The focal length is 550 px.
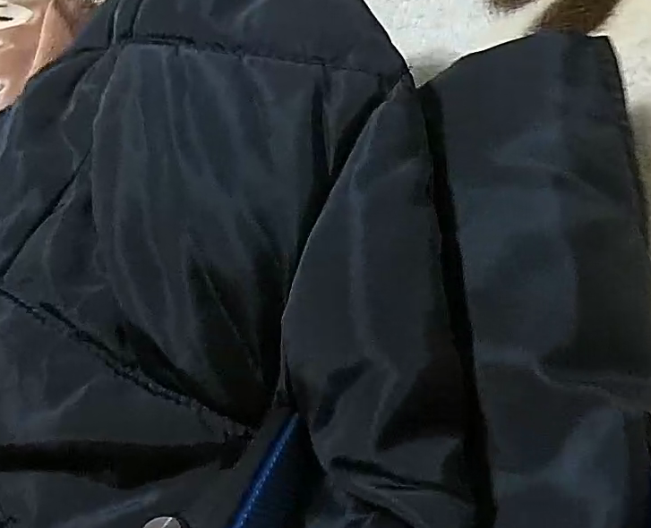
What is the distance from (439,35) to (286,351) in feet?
0.47

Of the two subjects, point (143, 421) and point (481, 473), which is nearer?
point (481, 473)

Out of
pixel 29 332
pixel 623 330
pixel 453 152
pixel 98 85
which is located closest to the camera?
pixel 623 330

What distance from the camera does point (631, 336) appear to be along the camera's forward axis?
0.313 feet

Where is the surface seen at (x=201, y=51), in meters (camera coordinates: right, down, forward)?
(-0.039, -0.062, 0.153)

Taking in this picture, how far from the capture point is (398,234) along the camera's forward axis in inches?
4.44

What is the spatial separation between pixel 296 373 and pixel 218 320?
0.03 metres

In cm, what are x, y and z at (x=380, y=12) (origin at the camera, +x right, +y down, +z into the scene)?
(1.9, -11.1, 22.6)

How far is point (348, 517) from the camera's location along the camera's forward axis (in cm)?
9.8

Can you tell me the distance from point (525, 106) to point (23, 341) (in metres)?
0.15

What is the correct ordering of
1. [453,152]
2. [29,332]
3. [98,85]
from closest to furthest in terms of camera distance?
1. [453,152]
2. [29,332]
3. [98,85]

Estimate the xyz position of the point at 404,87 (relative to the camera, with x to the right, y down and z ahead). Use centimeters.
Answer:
(1.8, -4.3, 12.8)

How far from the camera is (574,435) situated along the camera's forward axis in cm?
9.0

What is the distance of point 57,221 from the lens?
0.540ft

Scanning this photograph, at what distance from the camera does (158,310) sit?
5.38 inches

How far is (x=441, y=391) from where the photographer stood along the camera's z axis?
10.1cm

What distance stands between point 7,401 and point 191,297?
72mm

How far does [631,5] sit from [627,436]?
132mm

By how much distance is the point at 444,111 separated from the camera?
13.3 centimetres

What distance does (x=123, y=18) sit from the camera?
180mm

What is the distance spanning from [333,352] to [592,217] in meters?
0.06

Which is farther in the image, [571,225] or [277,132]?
[277,132]

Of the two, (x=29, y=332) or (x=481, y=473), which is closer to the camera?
(x=481, y=473)
